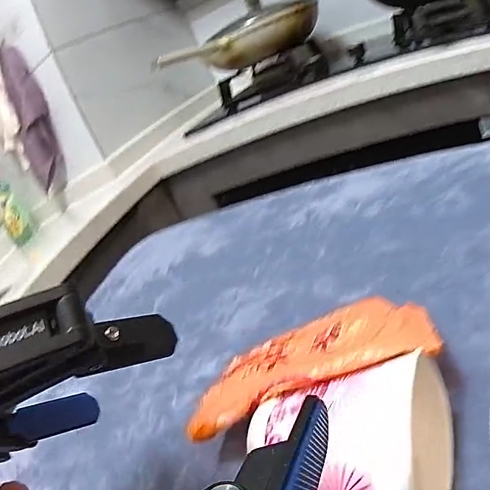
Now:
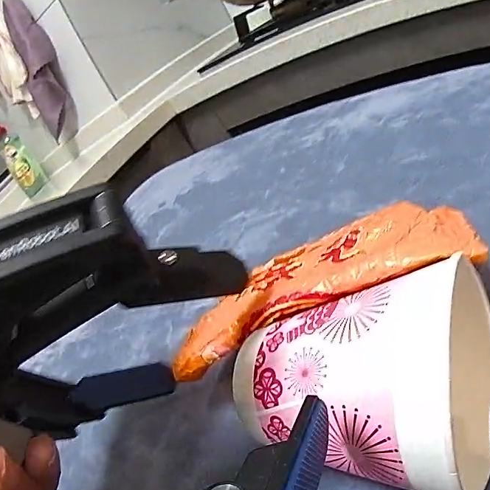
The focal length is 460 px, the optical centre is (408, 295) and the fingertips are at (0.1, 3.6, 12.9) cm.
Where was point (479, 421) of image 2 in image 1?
[435, 474]
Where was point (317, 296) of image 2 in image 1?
[312, 379]
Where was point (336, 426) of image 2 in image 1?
[328, 477]
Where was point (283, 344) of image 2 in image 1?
[286, 417]
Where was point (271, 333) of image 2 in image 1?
[276, 407]
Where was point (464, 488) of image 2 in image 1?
out of view
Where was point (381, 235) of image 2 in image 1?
[359, 329]
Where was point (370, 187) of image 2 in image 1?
[348, 273]
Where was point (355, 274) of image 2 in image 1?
[340, 362]
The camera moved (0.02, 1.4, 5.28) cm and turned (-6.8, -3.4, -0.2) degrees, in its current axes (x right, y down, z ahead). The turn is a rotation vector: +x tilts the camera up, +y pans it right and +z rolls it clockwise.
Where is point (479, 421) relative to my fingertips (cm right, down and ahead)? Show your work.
Same point in image 1: (435, 474)
Lens distortion: noticeable, but triangulation still works here
Without the rotation = (435, 474) rotated by (6.8, 3.4, 0.2) degrees = (460, 414)
Parallax in x = 460 − 479 = -19 px
Pixels from centre = 460 − 408 = 52 px
Depth = (focal length × move right − pixels from centre × move ahead) ÷ parallax = (460 × 0.02 − 52 × 5.28) ÷ (-19) = (9.2 − 274.56) ÷ (-19) = -265.36 ÷ (-19) = 14.0 cm
Right of the camera ≈ 2.2 cm
Down from the camera ≈ 4.0 cm
Offset = (right, down, depth) − fingertips = (2.2, 4.0, 14.0) − (0.1, 3.6, 12.9) = (2.1, 0.4, 1.1) cm
Between the fingers? maybe
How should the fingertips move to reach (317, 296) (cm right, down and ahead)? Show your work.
Same point in image 1: (312, 379)
Lens distortion: too large to triangulate
Depth ≈ 16.8 cm
Right of the camera = (x − centre x) × depth ÷ focal length = (317 − 408) × 16.8 ÷ 460 = -3.3 cm
Down from the camera = (y − centre y) × depth ÷ focal length = (296 − 295) × 16.8 ÷ 460 = 0.0 cm
Offset = (right, down, depth) − fingertips = (-3.3, 0.0, 16.8) − (0.1, 3.6, 12.9) = (-3.4, -3.6, 3.9) cm
Between the fingers? no
